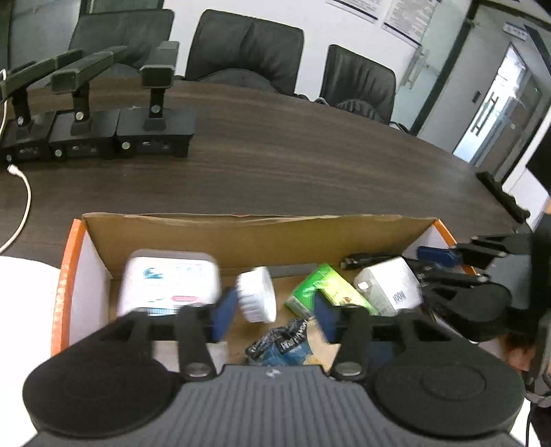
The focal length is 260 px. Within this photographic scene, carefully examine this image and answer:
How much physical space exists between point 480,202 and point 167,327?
845 millimetres

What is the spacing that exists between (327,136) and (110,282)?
45.9 centimetres

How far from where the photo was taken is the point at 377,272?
0.702 feet

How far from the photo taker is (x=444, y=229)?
23.1 centimetres

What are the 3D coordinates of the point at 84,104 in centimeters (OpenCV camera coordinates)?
(-22.2, -14.7, 20.9)

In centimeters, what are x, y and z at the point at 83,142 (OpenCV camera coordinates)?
(-22.9, -10.7, 23.1)

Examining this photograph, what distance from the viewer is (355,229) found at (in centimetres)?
20.4

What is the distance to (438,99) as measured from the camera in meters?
2.53

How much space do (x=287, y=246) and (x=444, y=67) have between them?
3.56 m

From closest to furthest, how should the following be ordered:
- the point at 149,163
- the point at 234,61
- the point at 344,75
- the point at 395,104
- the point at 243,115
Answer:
the point at 149,163
the point at 243,115
the point at 234,61
the point at 344,75
the point at 395,104

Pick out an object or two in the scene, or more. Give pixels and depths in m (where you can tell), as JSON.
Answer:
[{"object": "glass door", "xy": [499, 113]}, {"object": "dark cable plug", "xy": [365, 259]}, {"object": "white cable", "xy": [29, 198]}, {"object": "open cardboard box", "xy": [241, 233], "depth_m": 0.170}, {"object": "green packet", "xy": [327, 289]}, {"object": "blue crinkled wrapper", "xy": [286, 344], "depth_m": 0.157}]

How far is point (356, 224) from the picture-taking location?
0.20 meters

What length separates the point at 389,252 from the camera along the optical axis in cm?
26.1

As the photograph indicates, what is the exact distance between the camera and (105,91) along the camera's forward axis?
399mm

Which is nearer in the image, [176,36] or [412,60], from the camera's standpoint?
[176,36]

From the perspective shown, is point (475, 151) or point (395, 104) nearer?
point (395, 104)

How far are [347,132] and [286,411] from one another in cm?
58.5

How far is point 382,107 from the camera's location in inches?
50.19
